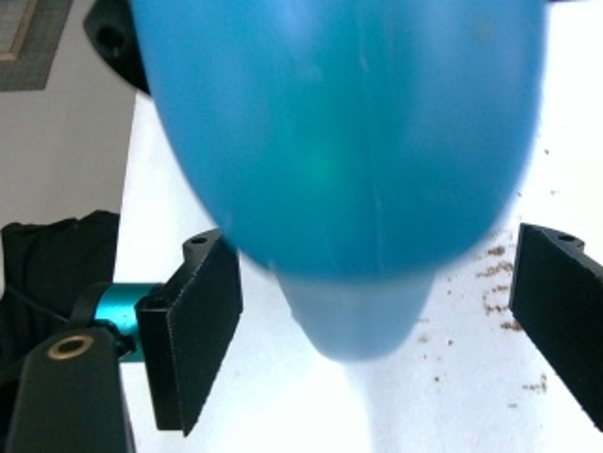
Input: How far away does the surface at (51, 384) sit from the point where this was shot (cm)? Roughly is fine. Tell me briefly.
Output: The estimated depth of the surface at (51, 384) from the camera is 6 cm.
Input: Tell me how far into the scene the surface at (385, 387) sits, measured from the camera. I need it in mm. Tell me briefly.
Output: The distance between the lens and the surface at (385, 387) is 222 mm.
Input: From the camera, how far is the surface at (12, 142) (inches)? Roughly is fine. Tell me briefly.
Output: From the viewpoint of this photo, the surface at (12, 142) is 43 in away.
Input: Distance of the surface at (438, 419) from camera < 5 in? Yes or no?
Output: no
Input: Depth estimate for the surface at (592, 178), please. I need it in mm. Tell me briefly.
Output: The camera is separated from the surface at (592, 178) by 253 mm.
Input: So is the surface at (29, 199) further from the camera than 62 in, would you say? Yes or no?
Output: no
